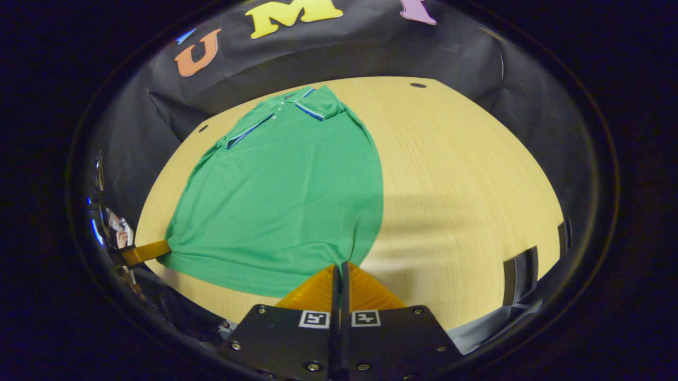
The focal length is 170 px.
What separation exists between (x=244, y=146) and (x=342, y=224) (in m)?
0.271

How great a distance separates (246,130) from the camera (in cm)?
31.9

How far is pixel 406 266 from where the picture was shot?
132 millimetres

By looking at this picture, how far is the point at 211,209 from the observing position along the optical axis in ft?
0.675

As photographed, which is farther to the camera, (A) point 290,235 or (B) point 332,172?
(B) point 332,172

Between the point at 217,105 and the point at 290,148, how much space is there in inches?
27.40

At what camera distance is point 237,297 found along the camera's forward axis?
5.01 inches

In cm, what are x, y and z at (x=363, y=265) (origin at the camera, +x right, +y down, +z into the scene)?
(2.1, 7.2, 14.0)

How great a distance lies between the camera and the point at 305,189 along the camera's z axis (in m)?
0.203

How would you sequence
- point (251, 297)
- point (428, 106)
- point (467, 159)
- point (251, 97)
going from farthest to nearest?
point (251, 97) → point (428, 106) → point (467, 159) → point (251, 297)

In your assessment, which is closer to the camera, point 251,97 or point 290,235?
point 290,235

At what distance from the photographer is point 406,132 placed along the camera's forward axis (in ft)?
0.803

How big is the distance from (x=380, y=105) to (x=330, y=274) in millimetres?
362

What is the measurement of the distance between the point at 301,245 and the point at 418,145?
0.216m

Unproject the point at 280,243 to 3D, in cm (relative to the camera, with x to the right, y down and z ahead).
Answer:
(-6.1, 5.8, 16.4)

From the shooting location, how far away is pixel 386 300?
0.083 m

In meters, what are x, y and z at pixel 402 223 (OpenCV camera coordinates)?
(0.062, 0.032, 0.158)

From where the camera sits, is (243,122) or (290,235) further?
(243,122)

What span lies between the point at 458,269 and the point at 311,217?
0.164 metres

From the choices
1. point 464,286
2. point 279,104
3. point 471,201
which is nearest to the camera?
point 464,286

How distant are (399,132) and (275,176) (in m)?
0.207

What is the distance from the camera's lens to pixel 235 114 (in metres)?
0.483

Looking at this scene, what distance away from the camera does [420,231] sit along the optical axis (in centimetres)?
14.9
